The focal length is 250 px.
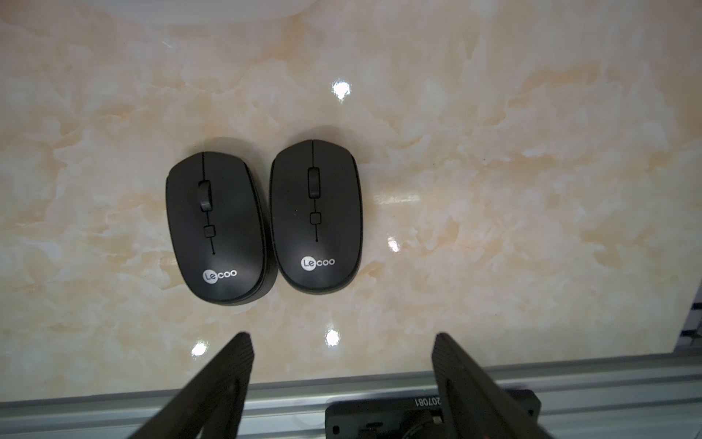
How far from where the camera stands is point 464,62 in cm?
15.2

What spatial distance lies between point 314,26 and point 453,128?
0.342 feet

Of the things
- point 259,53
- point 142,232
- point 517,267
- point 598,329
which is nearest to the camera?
point 259,53

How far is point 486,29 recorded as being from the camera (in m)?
0.15

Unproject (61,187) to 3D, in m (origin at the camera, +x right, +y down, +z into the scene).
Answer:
(-0.185, -0.014, 0.161)

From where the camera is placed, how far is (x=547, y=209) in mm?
182

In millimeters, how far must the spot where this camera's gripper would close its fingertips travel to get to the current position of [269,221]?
93

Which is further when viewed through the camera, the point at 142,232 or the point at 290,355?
the point at 290,355

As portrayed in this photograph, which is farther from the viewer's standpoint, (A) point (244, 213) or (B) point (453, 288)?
(B) point (453, 288)

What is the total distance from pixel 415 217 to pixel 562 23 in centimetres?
14.1

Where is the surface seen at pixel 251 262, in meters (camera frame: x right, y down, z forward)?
(-0.056, 0.030, 0.151)

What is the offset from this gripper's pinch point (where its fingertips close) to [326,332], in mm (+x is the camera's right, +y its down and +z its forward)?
(-14, 42, 107)

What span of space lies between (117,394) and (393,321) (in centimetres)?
24.2

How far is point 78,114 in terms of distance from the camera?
0.15 m

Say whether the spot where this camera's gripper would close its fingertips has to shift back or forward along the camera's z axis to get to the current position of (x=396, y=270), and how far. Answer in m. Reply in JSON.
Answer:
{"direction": "forward", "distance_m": 0.094}

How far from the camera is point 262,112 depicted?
0.507ft

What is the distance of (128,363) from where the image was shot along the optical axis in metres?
0.20

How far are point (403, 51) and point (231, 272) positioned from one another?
163 mm

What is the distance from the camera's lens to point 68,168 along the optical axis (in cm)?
15.8

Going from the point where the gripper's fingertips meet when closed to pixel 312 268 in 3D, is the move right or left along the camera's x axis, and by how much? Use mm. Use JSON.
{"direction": "left", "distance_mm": 19}

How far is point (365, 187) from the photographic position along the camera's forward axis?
170 millimetres

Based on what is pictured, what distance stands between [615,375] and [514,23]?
1.011 feet

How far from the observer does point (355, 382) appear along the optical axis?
0.22m

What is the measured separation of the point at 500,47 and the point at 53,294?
34.8cm

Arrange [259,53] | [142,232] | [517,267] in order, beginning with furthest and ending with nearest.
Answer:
[517,267], [142,232], [259,53]

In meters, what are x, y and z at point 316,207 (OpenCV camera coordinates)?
(-0.015, -0.002, 0.145)

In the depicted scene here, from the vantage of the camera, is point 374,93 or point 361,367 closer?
point 374,93
